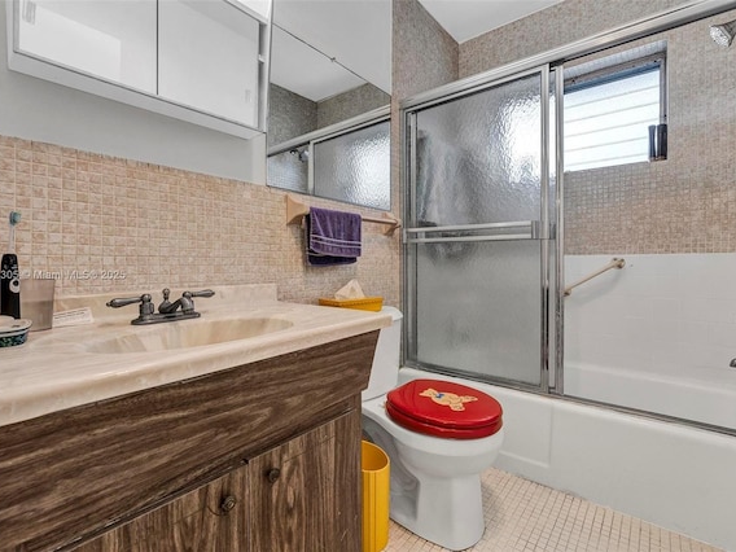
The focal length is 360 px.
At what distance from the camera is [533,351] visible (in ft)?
5.35

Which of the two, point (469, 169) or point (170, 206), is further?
point (469, 169)

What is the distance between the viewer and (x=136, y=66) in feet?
2.97

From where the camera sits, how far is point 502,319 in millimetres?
1743

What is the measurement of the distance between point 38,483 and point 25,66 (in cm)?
87

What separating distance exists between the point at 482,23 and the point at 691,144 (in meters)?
1.40

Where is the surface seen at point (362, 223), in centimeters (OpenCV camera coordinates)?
(-3, -25, 168)

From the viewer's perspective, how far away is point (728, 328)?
1.69 m

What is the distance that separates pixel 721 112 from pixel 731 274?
0.78 meters

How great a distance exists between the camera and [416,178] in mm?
2020

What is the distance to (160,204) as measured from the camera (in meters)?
1.02

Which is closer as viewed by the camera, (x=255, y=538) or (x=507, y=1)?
(x=255, y=538)

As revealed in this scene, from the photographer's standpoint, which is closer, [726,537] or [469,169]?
[726,537]

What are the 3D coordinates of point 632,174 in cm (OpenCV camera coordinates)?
(146, -56, 194)

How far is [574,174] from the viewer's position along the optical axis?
212 cm

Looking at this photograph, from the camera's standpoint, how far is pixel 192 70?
1011 mm

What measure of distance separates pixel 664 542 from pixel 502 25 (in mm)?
2747

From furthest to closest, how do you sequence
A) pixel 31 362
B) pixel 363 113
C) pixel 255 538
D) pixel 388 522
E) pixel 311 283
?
1. pixel 363 113
2. pixel 311 283
3. pixel 388 522
4. pixel 255 538
5. pixel 31 362

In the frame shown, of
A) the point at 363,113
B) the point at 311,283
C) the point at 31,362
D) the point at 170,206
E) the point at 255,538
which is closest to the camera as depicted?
the point at 31,362

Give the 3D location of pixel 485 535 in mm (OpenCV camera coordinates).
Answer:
(407, 898, 1232)

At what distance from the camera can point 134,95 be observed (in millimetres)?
913

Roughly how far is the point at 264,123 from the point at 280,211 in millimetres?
315

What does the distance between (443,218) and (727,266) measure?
1.36 metres
